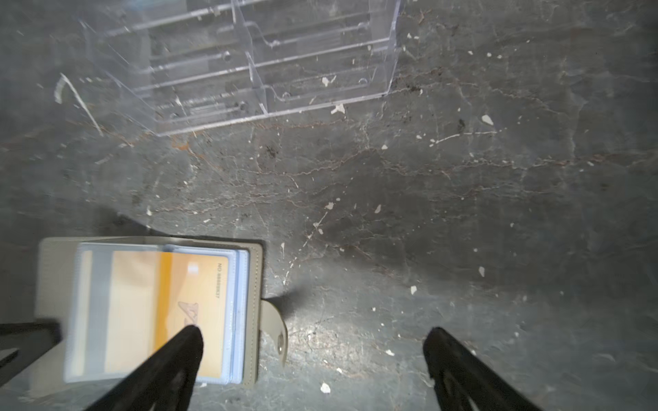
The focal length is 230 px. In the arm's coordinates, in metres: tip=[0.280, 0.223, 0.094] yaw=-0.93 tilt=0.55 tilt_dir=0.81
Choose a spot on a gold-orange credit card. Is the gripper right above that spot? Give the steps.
Gold-orange credit card: at (194, 296)
Where the gripper would land: (329, 284)
Gap right in the image ≈ -0.108 m
Gap up in the image ≈ -0.011 m
Image right, in the arm's axes = (cos(yaw), sin(yaw)) = (cos(-0.93), sin(-0.93)) = (0.598, -0.802)
Image up, in the arm's axes = (-sin(yaw), cos(yaw)) = (0.802, 0.598)
Move = gap right · image right + gap up · image up = -0.108 · (0.598, -0.802) + (-0.011) · (0.802, 0.598) = (-0.073, 0.080) m
Target = tip + move = (0.280, 0.223) + (-0.073, 0.080) = (0.207, 0.303) m
Distance to move = √((-0.073)² + 0.080²) = 0.108 m
Lined up (within 0.02 m)? 0.108 ≥ 0.02, so no
